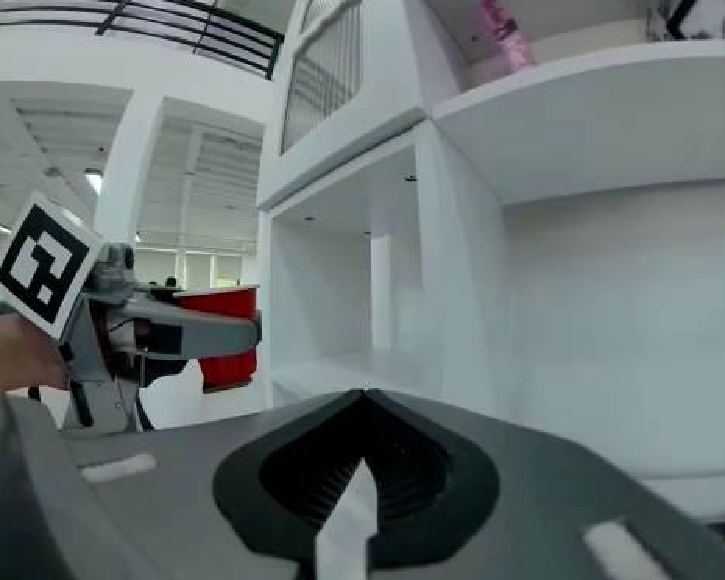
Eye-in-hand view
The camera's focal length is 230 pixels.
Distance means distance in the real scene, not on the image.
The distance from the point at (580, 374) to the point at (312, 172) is 46.5 cm.
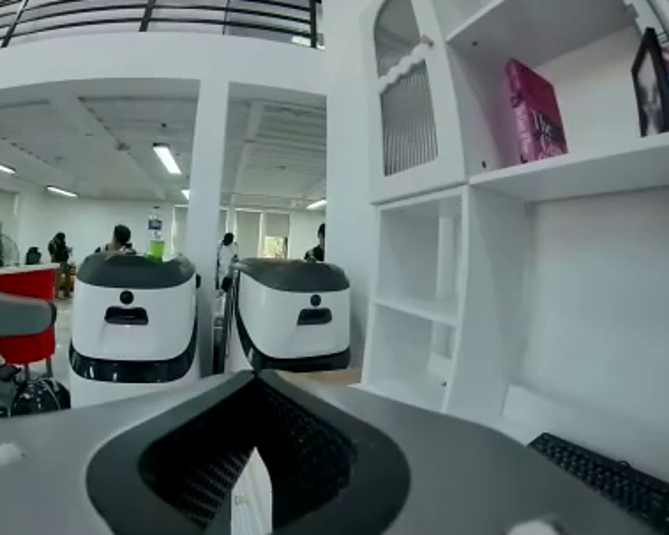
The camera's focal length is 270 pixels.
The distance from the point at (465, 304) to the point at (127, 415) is 51.9 cm.
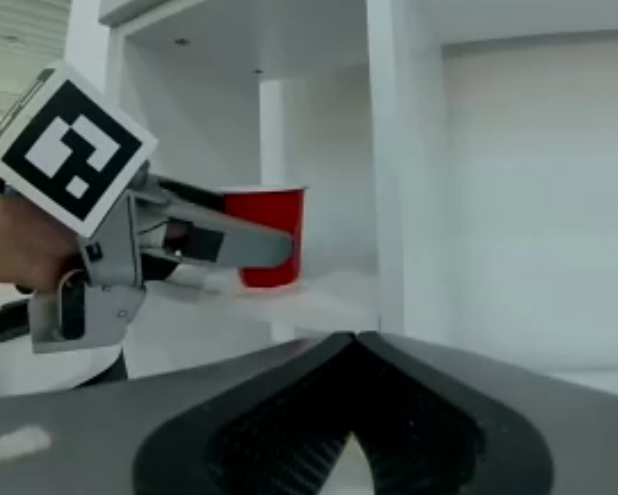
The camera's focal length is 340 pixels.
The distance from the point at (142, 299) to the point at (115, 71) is 22.7 cm.
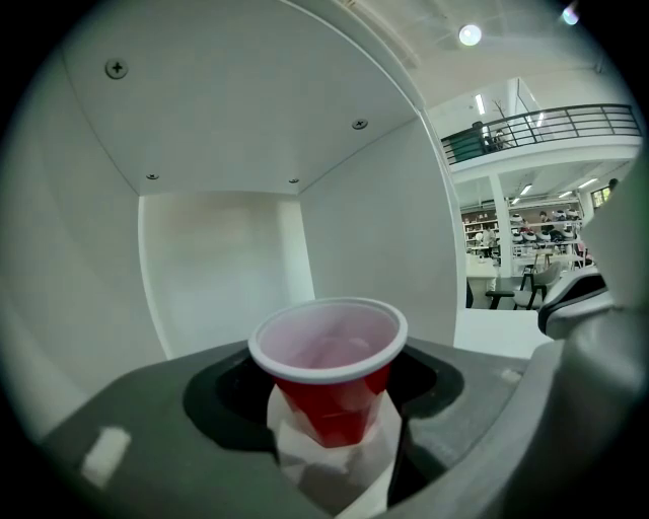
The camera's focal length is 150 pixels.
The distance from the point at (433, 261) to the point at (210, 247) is 32.4 cm.
